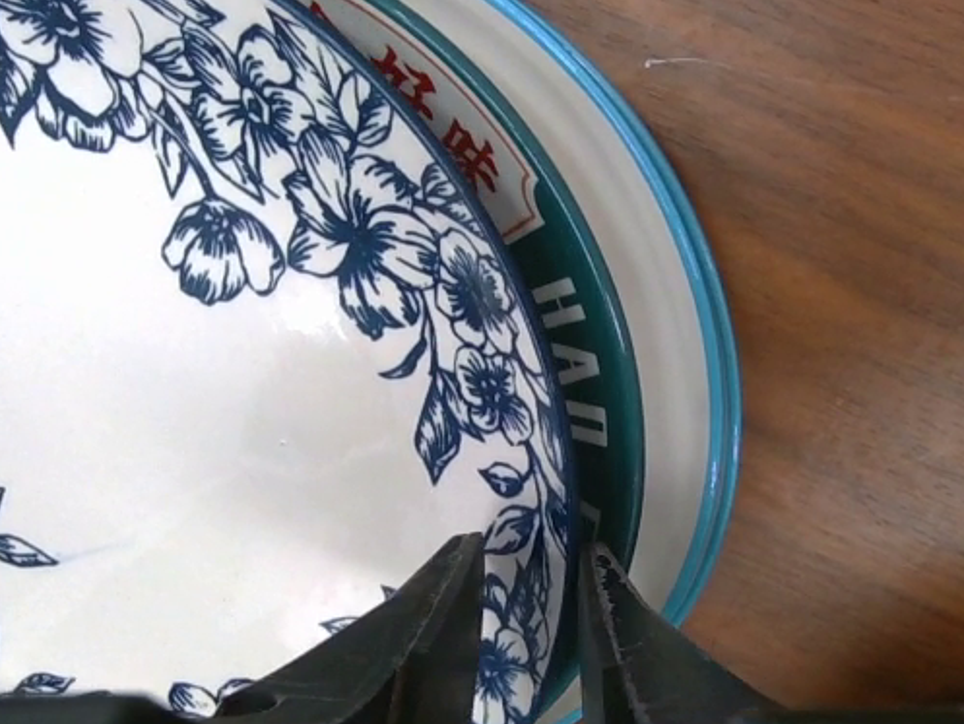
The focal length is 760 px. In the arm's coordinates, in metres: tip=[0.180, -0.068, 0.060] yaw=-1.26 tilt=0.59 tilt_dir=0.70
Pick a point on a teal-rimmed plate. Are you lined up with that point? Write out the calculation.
Teal-rimmed plate: pixel (664, 354)
Going straight down, the gripper lands at: (534, 551)
Offset right in the picture ≈ 0.023 m
Offset up in the picture ≈ 0.038 m
Picture right, in the arm's axes = (cos(yaw), sin(yaw)) = (cos(-1.26), sin(-1.26)) = (0.306, -0.952)
Picture up, in the arm's axes = (-sin(yaw), cos(yaw)) = (0.952, 0.306)
Move = offset right × picture right + offset up × picture up = 0.023 × (0.306, -0.952) + 0.038 × (0.952, 0.306) = (0.043, -0.010) m
Goal = tip + move = (0.180, -0.068) + (0.043, -0.010) = (0.223, -0.078) m
Length of the move = √(0.043² + (-0.010)²) = 0.044 m
Lined up (within 0.02 m)? 0.044 ≥ 0.02, so no
